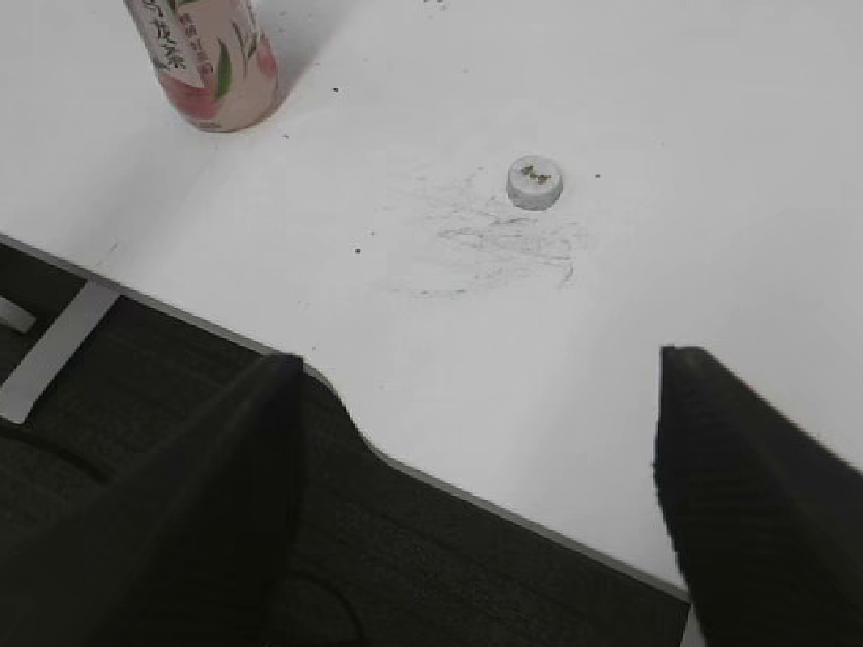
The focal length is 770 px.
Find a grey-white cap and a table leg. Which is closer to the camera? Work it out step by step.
Grey-white cap: pixel (535, 182), depth: about 41.4 cm
Table leg: pixel (62, 340), depth: about 137.8 cm
Depths: 41.4 < 137.8
Answer: grey-white cap
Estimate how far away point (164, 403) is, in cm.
131.9
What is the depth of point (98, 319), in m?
1.404
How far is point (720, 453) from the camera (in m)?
0.094
